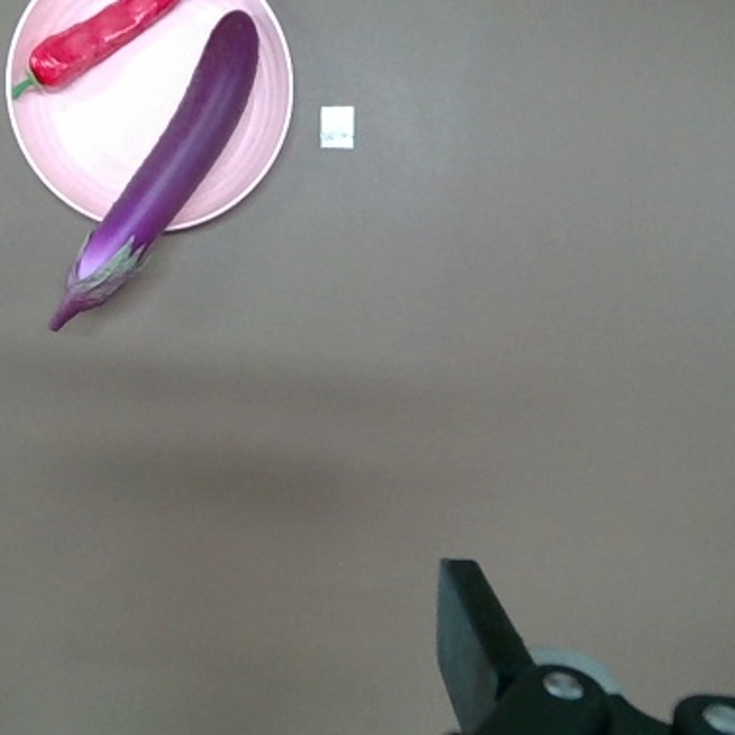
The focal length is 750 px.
(1) From fingertips to the purple eggplant, what's the distance? A rough figure will do.
Solution: 0.37 metres
(2) How much should the hand move up or down, in its own frame, to line up with the pink plate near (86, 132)? A rough figure will do.
Solution: 0.14 metres up
(3) Would you say the red chili pepper is left or right of the gripper?
Solution: left
